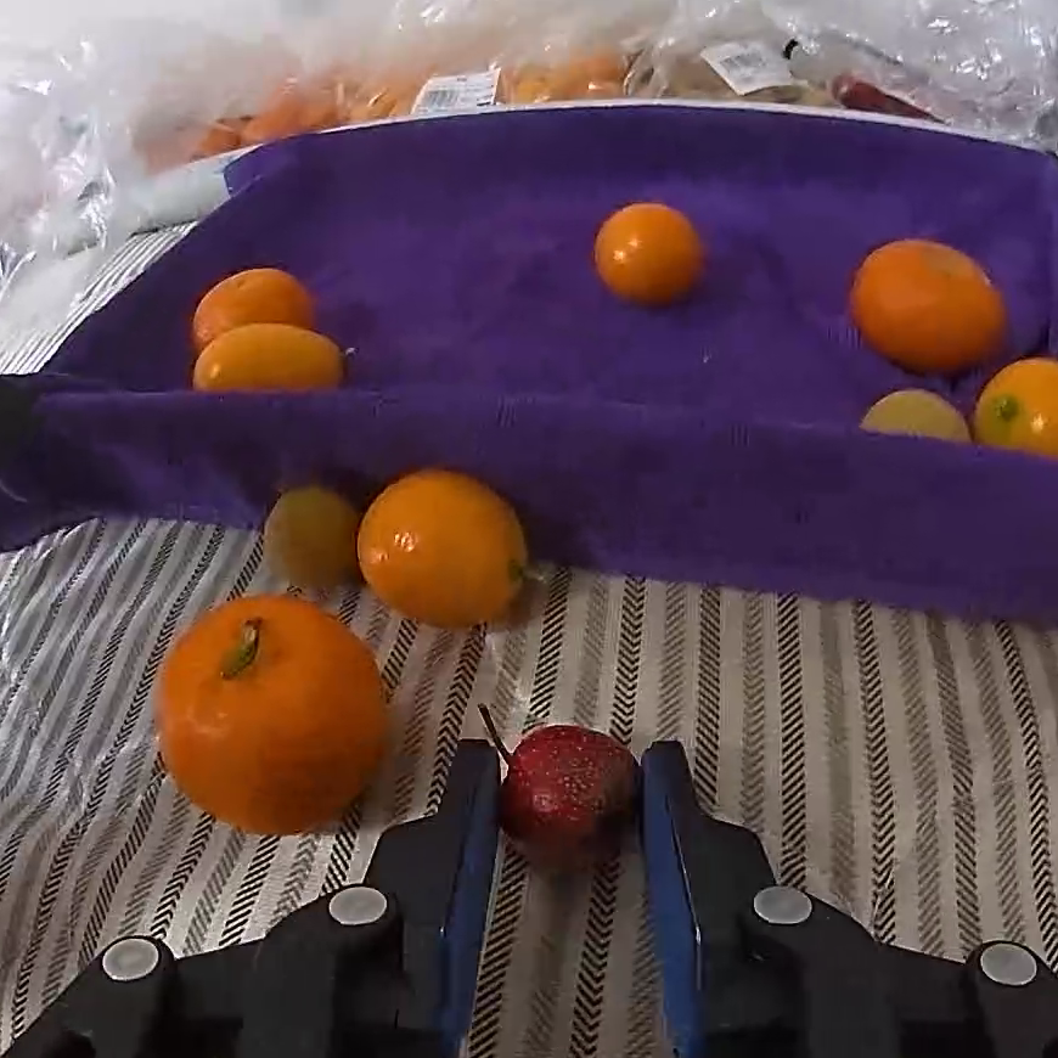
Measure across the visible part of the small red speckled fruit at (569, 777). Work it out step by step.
Physical size: about 2.4 cm
Endpoints: (565, 874), (572, 724)
Size in pixels = sqrt((572 - 565)^2 + (874 - 724)^2) = 150 px
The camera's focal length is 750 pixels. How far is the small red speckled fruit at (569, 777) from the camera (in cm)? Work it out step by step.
Depth = focal length * physical size / size in pixels = 750 * 2.4 / 150 = 12.0 cm
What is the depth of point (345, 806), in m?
0.132
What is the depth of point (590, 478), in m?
0.142
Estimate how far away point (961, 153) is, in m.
0.232
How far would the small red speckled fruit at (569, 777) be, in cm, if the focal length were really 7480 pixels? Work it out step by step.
Depth = focal length * physical size / size in pixels = 7480 * 2.4 / 150 = 119.7 cm
